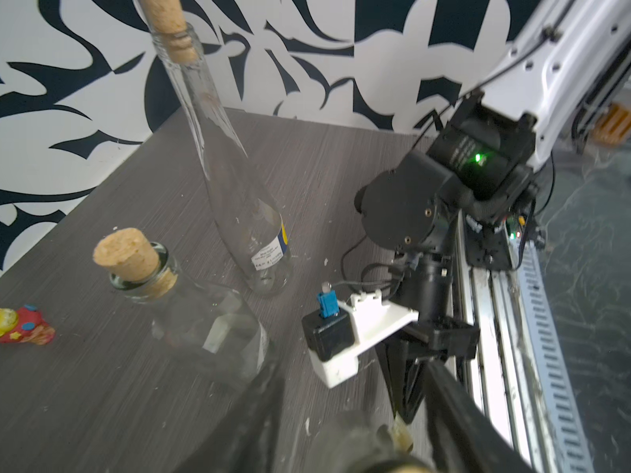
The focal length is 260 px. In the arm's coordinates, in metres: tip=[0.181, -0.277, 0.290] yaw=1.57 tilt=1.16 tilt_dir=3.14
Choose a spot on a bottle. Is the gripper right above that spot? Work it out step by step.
Bottle: at (209, 330)
Where the gripper would land: (350, 435)
Error right in the picture: about -0.101 m
Error up in the picture: about 0.046 m
Picture right, in the arm's axes = (cos(yaw), sin(yaw)) = (cos(1.57), sin(1.57)) = (0.001, 1.000)
Picture up, in the arm's axes = (-sin(yaw), cos(yaw)) = (-1.000, 0.001)
Move = error right * picture right + error up * picture up = -0.101 * (0.001, 1.000) + 0.046 * (-1.000, 0.001) = (-0.046, -0.101) m
Goal = tip + move = (0.181, -0.277) + (-0.046, -0.101) = (0.135, -0.378) m
Distance to move = sqrt((-0.046)^2 + (-0.101)^2) = 0.111 m
Lined up (within 0.02 m)? 0.111 >= 0.02, so no
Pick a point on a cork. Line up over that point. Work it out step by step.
Cork: at (125, 253)
Where the gripper would land: (350, 435)
Error right in the picture: about -0.112 m
Error up in the picture: about 0.054 m
Picture right, in the arm's axes = (cos(yaw), sin(yaw)) = (cos(1.57), sin(1.57)) = (0.001, 1.000)
Picture up, in the arm's axes = (-sin(yaw), cos(yaw)) = (-1.000, 0.001)
Move = error right * picture right + error up * picture up = -0.112 * (0.001, 1.000) + 0.054 * (-1.000, 0.001) = (-0.054, -0.112) m
Goal = tip + move = (0.181, -0.277) + (-0.054, -0.112) = (0.127, -0.389) m
Distance to move = sqrt((-0.054)^2 + (-0.112)^2) = 0.124 m
Lined up to begin with (within 0.02 m)? 0.124 >= 0.02, so no
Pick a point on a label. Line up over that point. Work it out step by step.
Label: at (272, 252)
Where the gripper would land: (350, 435)
Error right in the picture: about -0.095 m
Error up in the picture: about 0.167 m
Picture right, in the arm's axes = (cos(yaw), sin(yaw)) = (cos(1.57), sin(1.57)) = (0.001, 1.000)
Picture up, in the arm's axes = (-sin(yaw), cos(yaw)) = (-1.000, 0.001)
Move = error right * picture right + error up * picture up = -0.095 * (0.001, 1.000) + 0.167 * (-1.000, 0.001) = (-0.167, -0.095) m
Goal = tip + move = (0.181, -0.277) + (-0.167, -0.095) = (0.014, -0.372) m
Distance to move = sqrt((-0.167)^2 + (-0.095)^2) = 0.192 m
Lined up to begin with (within 0.02 m)? 0.192 >= 0.02, so no
